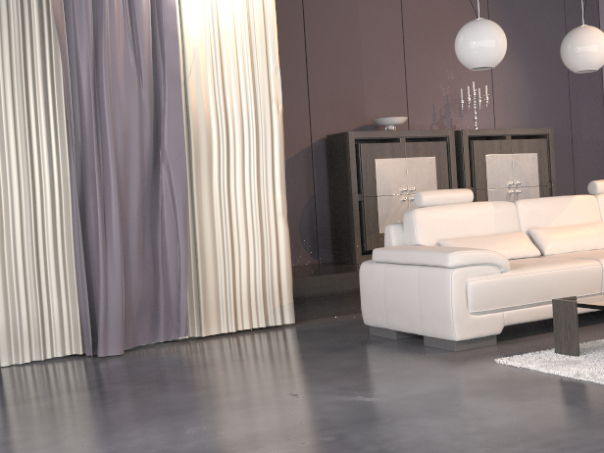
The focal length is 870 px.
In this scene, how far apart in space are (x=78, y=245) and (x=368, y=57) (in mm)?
3441

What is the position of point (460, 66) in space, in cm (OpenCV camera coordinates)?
(147, -149, 801)

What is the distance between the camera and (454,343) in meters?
4.54

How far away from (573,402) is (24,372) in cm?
298

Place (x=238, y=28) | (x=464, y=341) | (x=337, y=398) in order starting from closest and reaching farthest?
(x=337, y=398)
(x=464, y=341)
(x=238, y=28)

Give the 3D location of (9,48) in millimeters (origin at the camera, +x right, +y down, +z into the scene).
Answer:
(-1675, -1021, 5059)

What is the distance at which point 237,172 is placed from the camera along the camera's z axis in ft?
18.8

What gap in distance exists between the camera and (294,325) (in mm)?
5927

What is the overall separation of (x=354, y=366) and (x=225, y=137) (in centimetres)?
198

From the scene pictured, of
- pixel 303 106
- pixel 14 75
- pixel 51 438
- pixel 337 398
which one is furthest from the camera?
pixel 303 106

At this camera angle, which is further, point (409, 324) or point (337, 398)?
point (409, 324)

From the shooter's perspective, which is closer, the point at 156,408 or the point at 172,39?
the point at 156,408

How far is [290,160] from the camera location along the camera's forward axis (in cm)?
719

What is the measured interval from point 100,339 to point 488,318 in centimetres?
222

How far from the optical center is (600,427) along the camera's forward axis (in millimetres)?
2974

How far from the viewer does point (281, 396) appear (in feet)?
12.4

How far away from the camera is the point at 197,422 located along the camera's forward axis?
346 cm

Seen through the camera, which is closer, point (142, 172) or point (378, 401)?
point (378, 401)

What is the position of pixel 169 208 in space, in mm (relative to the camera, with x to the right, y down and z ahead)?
(-813, -112, 5379)

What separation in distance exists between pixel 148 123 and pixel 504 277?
2315mm

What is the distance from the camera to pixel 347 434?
123 inches

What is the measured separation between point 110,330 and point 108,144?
1089mm

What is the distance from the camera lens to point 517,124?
8.33 metres
